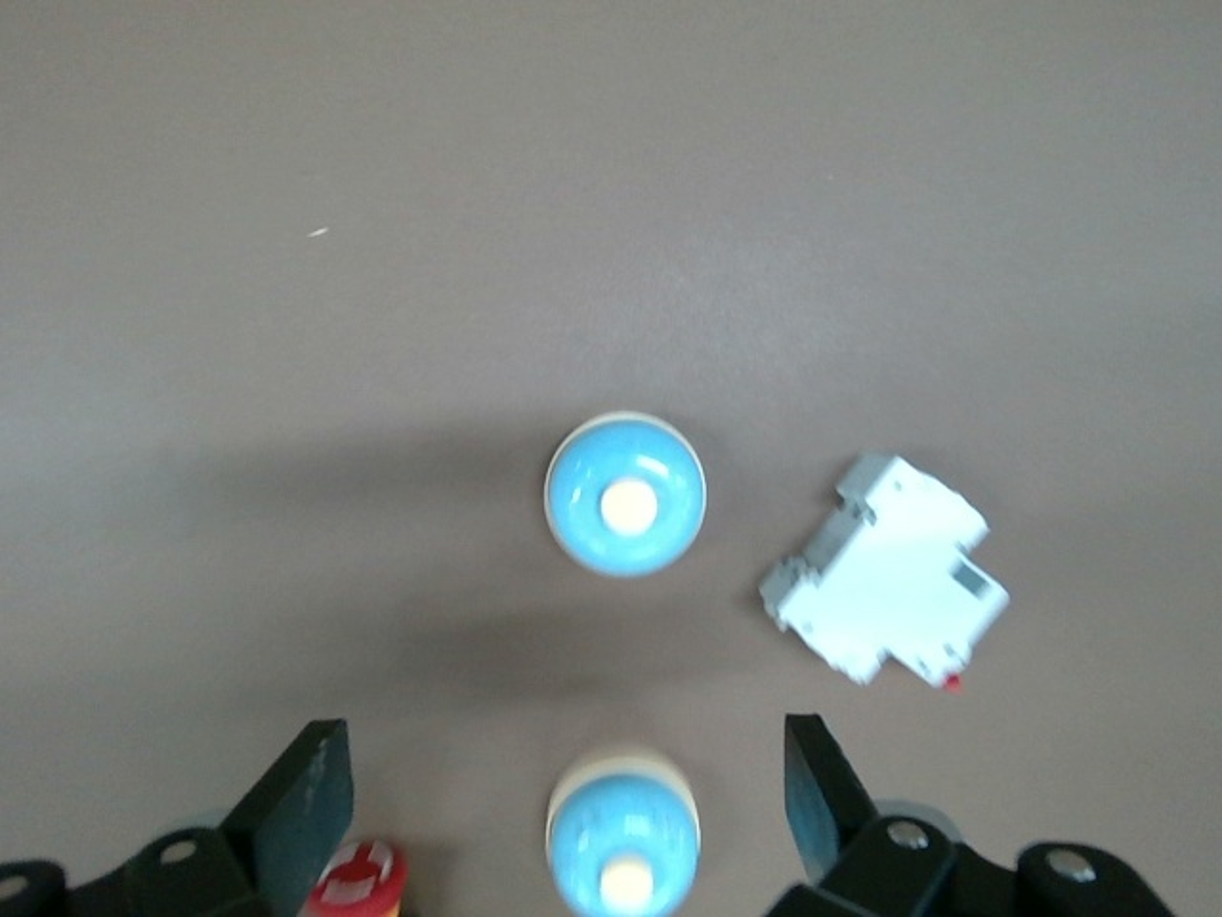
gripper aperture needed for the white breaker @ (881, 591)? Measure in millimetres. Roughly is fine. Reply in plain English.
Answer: Best guess: 69 mm.
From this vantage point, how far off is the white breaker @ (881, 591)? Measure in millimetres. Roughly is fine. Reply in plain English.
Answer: Close to 271 mm.
